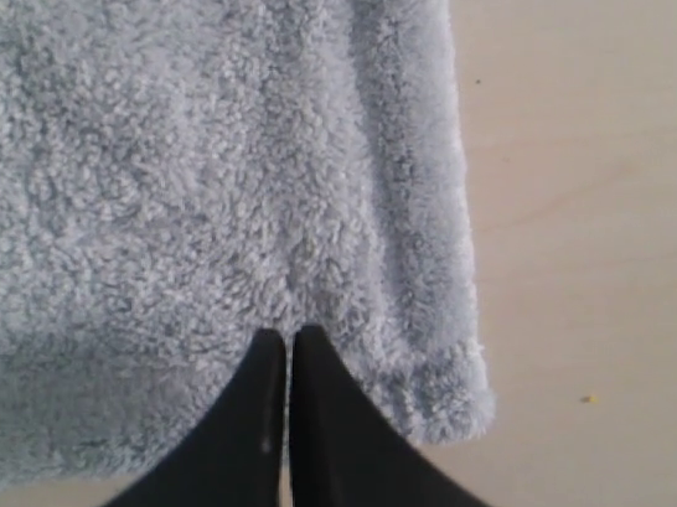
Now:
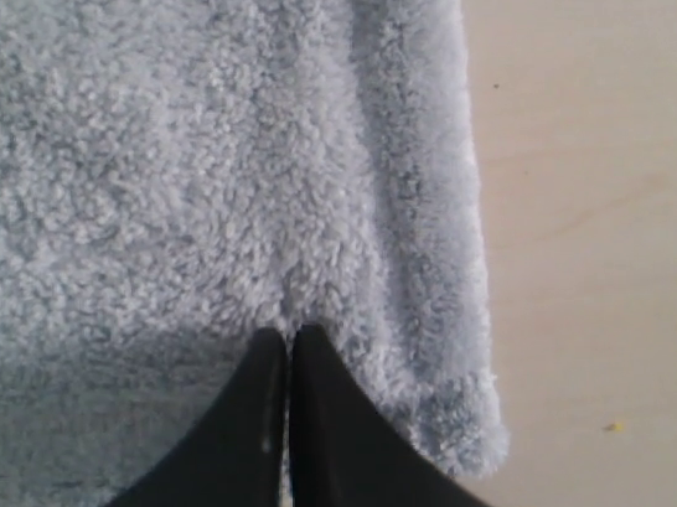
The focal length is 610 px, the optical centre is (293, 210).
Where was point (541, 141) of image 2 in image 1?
[522, 130]
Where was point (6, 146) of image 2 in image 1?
[39, 131]
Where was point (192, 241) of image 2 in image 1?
[206, 219]
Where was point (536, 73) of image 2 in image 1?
[517, 68]
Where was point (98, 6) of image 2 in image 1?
[123, 5]
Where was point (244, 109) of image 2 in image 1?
[254, 99]
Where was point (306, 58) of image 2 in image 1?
[310, 53]
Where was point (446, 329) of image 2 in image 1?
[437, 300]
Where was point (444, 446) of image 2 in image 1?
[436, 409]
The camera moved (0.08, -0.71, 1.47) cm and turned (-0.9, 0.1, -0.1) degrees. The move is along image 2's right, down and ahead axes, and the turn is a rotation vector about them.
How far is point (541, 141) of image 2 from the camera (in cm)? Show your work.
In image 1: (522, 130)
Lens distortion: small
Corrected for the turn = (522, 130) rotated by (0.9, -0.1, 0.1) degrees = (521, 121)
Disparity in x = 521 - 541 = -20 px
Pixels from centre = 521 - 293 = 228 px
Depth = (focal length * move right - pixels from centre * move ahead) / disparity = (610 * 0.08 - 228 * 1.47) / (-20) = (48.8 - 335.16) / (-20) = -286.36 / (-20) = 14.3 cm
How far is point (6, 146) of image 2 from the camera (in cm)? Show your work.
In image 1: (39, 131)
Lens distortion: small
Corrected for the turn = (39, 131) rotated by (0.9, -0.1, 0.1) degrees = (37, 121)
Disparity in x = 37 - 6 = 31 px
Pixels from centre = 37 - 293 = -256 px
Depth = (focal length * move right - pixels from centre * move ahead) / disparity = (610 * 0.08 - (-256) * 1.47) / 31 = (48.8 - (-376.32)) / 31 = 425.12 / 31 = 13.7 cm
